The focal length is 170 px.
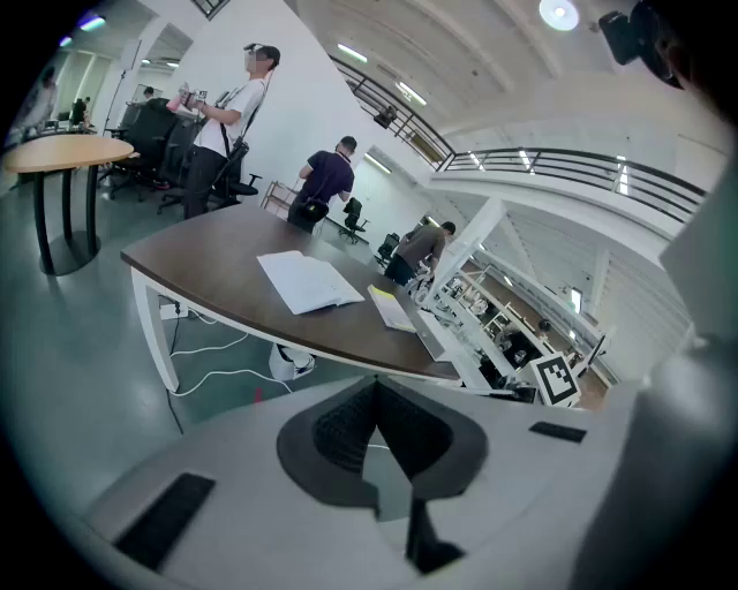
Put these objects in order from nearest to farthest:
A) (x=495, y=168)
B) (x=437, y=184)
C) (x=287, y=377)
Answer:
1. (x=287, y=377)
2. (x=495, y=168)
3. (x=437, y=184)

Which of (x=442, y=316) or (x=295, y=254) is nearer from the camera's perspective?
(x=295, y=254)

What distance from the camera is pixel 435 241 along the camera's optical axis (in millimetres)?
1879

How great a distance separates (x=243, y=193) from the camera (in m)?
1.960

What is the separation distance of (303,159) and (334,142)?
1.869 ft

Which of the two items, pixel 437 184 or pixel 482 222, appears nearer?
pixel 482 222

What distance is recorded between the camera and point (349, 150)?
144.6cm

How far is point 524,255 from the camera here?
3410mm

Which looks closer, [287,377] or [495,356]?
[287,377]

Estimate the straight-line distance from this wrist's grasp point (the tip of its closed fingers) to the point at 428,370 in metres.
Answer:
0.641

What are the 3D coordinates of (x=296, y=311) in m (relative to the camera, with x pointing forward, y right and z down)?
(0.469, -0.211, 0.050)

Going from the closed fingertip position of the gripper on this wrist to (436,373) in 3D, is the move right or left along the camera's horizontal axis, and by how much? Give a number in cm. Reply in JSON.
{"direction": "right", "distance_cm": 26.4}

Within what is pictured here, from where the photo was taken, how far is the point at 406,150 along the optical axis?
370.3 centimetres

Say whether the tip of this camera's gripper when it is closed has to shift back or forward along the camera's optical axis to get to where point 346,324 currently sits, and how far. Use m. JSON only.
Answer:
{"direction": "forward", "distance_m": 0.470}

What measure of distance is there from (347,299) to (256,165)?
2.945m

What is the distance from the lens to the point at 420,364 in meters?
0.657

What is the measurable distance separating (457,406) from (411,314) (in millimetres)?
965

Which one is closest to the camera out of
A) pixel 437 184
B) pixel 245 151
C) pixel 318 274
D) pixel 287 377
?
pixel 318 274

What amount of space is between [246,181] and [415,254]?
2.821 meters

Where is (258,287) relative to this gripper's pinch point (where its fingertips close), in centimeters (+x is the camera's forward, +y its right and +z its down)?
(33.8, -32.9, -7.2)

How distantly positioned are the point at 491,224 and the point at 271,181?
3.563 metres

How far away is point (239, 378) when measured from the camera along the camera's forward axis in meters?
0.816

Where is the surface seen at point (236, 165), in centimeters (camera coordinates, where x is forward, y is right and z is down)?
(178.8, -193.2, -185.8)

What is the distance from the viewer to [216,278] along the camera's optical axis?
1.207 feet

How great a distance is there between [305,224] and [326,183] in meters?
0.463

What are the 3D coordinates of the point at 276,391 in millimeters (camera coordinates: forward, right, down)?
(911, -583, 598)

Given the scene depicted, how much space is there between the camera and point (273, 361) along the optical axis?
3.125 feet
